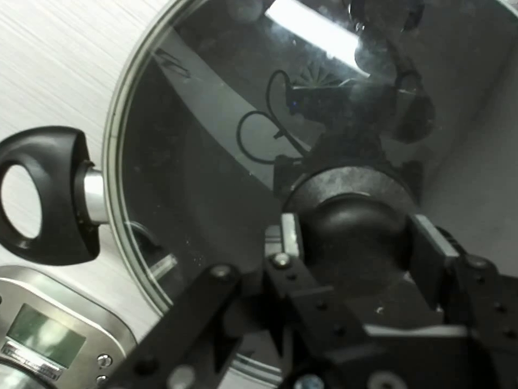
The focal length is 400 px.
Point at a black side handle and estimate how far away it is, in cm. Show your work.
Location: (53, 189)
Endpoints: (31, 128), (49, 265)
Size in the image = sqrt((49 - 31)^2 + (265 - 128)^2) = 138 px
Actual size ≈ 7.9 cm
Depth = focal length * actual size / size in the image = 400 * 7.9 / 138 = 22.9 cm
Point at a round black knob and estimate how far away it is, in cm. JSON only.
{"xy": [356, 215], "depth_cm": 15.5}
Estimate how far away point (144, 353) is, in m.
0.087
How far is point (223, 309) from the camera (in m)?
0.104
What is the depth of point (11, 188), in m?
0.333
